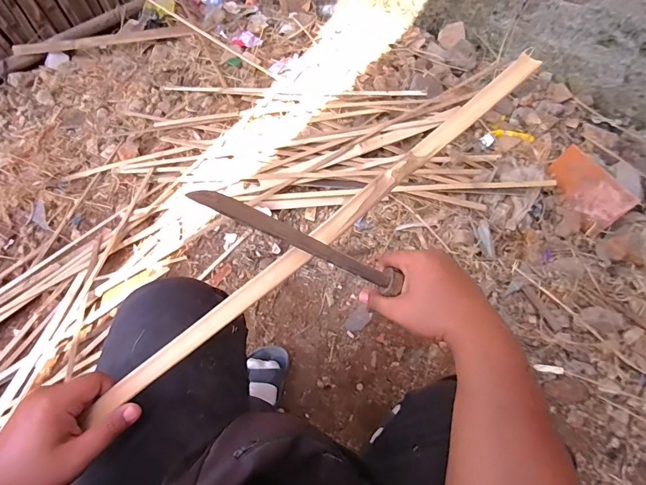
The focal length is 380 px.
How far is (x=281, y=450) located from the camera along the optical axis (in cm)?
31.4

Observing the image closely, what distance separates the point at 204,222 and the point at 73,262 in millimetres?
341

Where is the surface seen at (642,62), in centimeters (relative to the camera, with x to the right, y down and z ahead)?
(85.8, -48.2, 104.9)

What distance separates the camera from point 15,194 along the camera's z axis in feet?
3.431

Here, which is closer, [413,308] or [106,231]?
[413,308]

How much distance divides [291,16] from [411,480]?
1.456 meters

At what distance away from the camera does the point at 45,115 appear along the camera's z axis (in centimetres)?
120.2

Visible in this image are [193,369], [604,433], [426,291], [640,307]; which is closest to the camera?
[426,291]

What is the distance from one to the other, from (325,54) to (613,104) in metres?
0.884

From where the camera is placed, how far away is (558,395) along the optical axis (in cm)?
79.9

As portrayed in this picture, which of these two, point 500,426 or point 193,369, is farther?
point 193,369

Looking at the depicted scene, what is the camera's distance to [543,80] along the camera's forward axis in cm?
118.3

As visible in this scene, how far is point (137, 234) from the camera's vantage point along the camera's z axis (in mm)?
998

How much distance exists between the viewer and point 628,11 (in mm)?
998

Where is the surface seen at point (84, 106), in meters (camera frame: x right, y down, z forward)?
(-0.777, -0.444, 1.228)

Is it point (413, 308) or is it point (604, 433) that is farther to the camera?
point (604, 433)

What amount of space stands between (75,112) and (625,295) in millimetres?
1593

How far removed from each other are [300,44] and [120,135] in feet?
2.213

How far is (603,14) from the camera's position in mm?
1031

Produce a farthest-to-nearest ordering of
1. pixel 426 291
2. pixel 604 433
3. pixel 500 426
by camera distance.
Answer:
1. pixel 604 433
2. pixel 426 291
3. pixel 500 426

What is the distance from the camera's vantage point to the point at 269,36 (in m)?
1.335

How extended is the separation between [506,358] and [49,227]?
46.05 inches

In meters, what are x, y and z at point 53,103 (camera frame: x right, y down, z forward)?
(-0.882, -0.454, 1.229)
